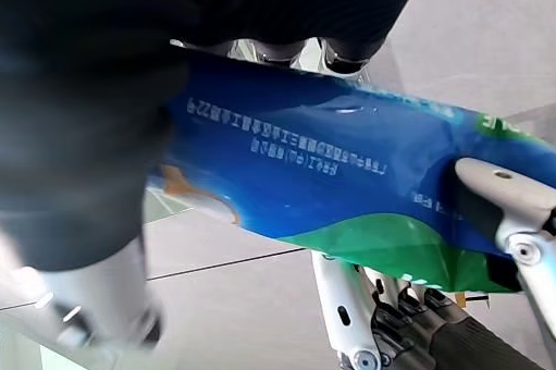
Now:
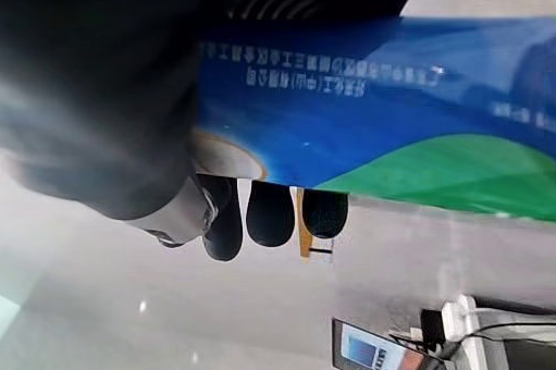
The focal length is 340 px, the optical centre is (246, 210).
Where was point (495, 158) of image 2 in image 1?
moved
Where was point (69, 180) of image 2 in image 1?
on the gripper
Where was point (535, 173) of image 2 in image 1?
moved
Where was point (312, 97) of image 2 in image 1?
moved
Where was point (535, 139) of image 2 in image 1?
moved
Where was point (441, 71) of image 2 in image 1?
moved
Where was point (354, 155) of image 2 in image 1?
moved
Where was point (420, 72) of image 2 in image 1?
moved
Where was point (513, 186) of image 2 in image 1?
moved
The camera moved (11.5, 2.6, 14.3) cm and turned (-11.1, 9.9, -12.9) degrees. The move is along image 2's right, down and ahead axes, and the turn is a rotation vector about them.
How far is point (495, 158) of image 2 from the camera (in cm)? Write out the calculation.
Same point in image 1: it moved, so can't triangulate
Estimated depth ≈ 8.4 cm
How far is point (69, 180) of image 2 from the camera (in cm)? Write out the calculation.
Same point in image 1: it moves with the camera, so can't triangulate
Estimated depth ≈ 7.6 cm
